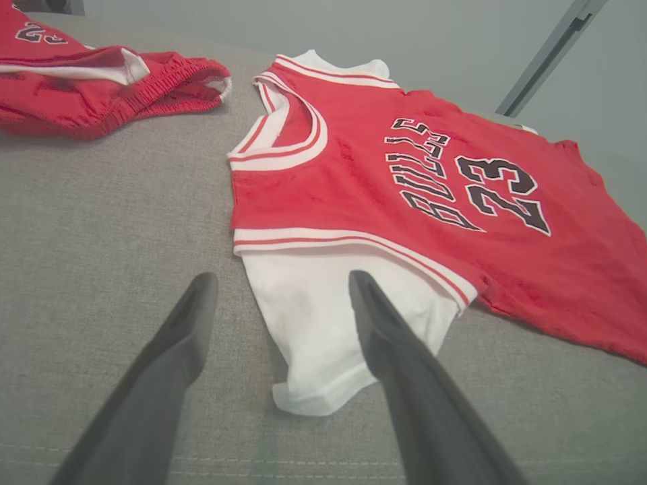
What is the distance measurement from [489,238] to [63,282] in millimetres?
307

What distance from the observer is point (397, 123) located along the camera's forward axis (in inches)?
14.44

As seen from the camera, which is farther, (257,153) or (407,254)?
(257,153)

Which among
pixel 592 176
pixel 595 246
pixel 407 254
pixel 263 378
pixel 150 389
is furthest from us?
pixel 592 176

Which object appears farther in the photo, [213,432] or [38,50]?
[38,50]

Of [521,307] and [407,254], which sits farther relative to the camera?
[521,307]

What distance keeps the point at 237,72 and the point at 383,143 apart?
0.594ft

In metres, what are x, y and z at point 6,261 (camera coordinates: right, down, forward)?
(-0.178, 0.010, 0.165)

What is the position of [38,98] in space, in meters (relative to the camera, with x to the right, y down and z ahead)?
(-0.188, -0.097, 0.201)

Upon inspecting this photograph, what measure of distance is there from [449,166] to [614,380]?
0.732 feet

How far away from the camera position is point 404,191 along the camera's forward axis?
0.948 feet

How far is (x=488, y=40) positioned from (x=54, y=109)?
33.42 inches

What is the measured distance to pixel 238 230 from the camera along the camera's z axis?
21.5cm

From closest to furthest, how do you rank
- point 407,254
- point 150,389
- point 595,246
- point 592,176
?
point 150,389
point 407,254
point 595,246
point 592,176

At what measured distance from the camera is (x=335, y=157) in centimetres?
29.3

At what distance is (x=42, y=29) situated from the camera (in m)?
0.24

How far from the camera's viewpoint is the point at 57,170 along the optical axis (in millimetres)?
207

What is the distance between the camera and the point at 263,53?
1.422ft

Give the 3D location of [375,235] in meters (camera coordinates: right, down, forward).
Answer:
(0.034, -0.004, 0.226)

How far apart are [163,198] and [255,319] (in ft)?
0.35

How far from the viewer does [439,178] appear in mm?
325

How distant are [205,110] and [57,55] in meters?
0.11

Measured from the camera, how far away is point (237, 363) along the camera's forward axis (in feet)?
0.59
